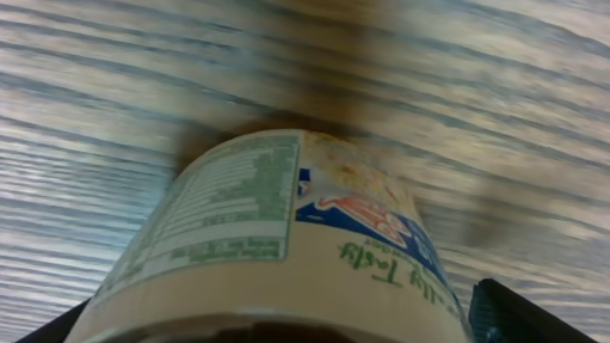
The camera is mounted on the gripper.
Estimate the camera's range to point 564,210. Measure in cm. No need to be exact.
=> 10
What depth does the camera see the jar located at 294,239 at (cm)? No need to be exact.
=> 6
How far does point 226,46 sit from the jar located at 294,239 (cm)? No need to be exact.
=> 5
how far away is point 307,87 from the camera in this shot
Measure in cm. No need to be exact.
=> 9
Find the distance between point 158,193 and the camera. Measure in cm. No need to be exact.
=> 10
Depth reading at point 273,63 (cm)? No need to be exact.
=> 9
How far is it from point 564,210 over to point 273,63 (cm)? No need to be exact.
=> 9
